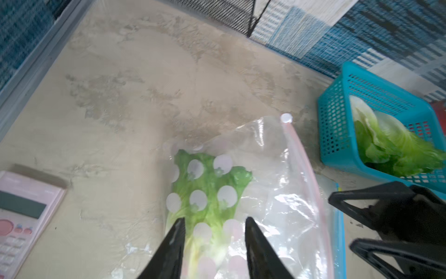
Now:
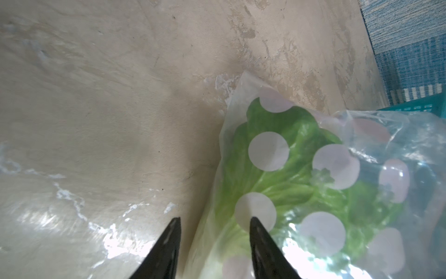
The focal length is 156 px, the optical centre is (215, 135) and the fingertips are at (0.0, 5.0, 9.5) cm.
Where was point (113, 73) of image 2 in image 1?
[113, 167]
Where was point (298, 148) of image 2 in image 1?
[184, 167]
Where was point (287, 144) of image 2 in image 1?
[178, 167]
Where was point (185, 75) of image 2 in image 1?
[146, 152]
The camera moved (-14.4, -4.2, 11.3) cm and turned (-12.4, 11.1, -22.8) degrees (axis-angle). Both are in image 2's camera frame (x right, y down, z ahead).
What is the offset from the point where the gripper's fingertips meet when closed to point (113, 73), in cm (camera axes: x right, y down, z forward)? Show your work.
Same point in image 1: (113, 167)
Lens distortion: small
Corrected for the turn = (113, 167) rotated by (12.4, -11.1, 22.8) degrees = (64, 80)
Parallax in x = 64 - 113 = -49 px
Pixels from centre = 64 - 215 = -151 px
Depth = (focal length * move right - pixels from centre * move ahead) / parallax = (156 * (-14.4) - (-151) * 11.3) / (-49) = (-2246.4 - (-1706.3)) / (-49) = -540.1 / (-49) = 11.0 cm
Right of the camera: about -7.2 cm
Down from the camera: about -4.1 cm
From the fingertips = (right, down, depth) - fingertips = (-7.2, -4.1, 11.0) - (0.0, 5.0, 9.5) = (-7.2, -9.1, 1.5) cm
Between the fingers? no
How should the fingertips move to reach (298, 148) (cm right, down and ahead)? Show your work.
Same point in image 1: (184, 167)
Lens distortion: small
Corrected for the turn = (184, 167) rotated by (12.4, -11.1, 22.8) degrees = (148, 113)
Parallax in x = 148 - 298 = -150 px
Pixels from centre = 148 - 215 = -67 px
Depth = (focal length * move right - pixels from centre * move ahead) / parallax = (156 * (-14.4) - (-67) * 11.3) / (-150) = (-2246.4 - (-757.1)) / (-150) = -1489.3 / (-150) = 9.9 cm
Right of the camera = (x - centre x) * depth / focal length = (298 - 215) * 9.9 / 156 = 5.3 cm
Down from the camera = (y - centre y) * depth / focal length = (148 - 135) * 9.9 / 156 = 0.8 cm
From the fingertips = (right, down, depth) - fingertips = (5.3, 0.8, 9.9) - (0.0, 5.0, 9.5) = (5.3, -4.2, 0.4) cm
Between the fingers? no
